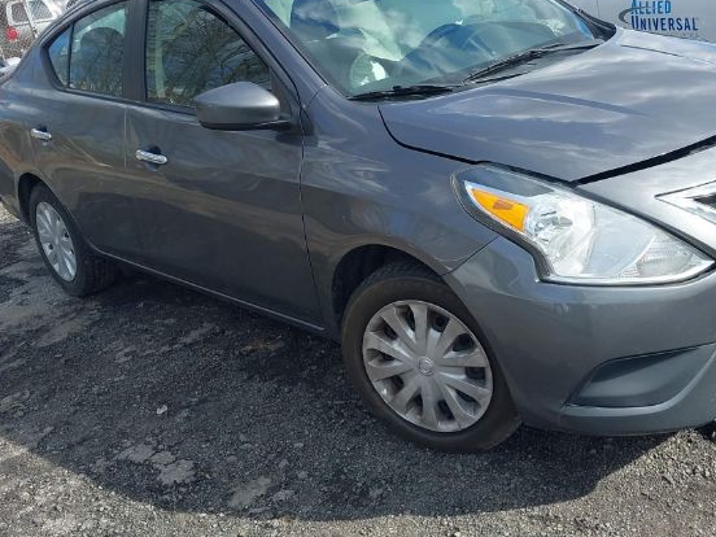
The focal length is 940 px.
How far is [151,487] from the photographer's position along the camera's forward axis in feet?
11.5

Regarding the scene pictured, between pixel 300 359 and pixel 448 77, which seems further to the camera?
pixel 300 359

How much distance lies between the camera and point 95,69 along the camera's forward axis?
4668 mm

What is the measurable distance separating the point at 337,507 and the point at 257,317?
176 centimetres

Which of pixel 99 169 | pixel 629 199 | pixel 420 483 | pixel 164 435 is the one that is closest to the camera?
pixel 629 199

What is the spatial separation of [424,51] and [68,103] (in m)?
2.07

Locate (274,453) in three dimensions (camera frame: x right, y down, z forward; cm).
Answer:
(-31, 69, 355)

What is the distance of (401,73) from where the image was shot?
354 centimetres

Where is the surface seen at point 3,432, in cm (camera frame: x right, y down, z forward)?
(-153, 70, 417)

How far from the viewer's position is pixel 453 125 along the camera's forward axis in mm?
3079

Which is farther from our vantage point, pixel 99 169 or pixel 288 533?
pixel 99 169

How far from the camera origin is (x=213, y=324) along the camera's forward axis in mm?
4810

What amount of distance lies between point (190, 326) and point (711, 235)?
294cm

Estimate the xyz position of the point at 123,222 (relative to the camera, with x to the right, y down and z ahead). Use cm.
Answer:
(-113, -22, 458)

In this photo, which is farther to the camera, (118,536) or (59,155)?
(59,155)

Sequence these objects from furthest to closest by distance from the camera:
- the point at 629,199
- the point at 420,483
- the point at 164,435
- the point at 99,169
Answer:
the point at 99,169
the point at 164,435
the point at 420,483
the point at 629,199

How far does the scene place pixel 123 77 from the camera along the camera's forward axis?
439 cm

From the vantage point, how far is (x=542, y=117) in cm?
305

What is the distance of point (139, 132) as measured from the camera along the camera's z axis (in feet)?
13.9

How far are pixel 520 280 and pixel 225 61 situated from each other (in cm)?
173

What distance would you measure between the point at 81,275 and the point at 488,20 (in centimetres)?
275

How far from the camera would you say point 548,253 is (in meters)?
2.70

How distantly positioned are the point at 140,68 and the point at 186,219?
77 centimetres
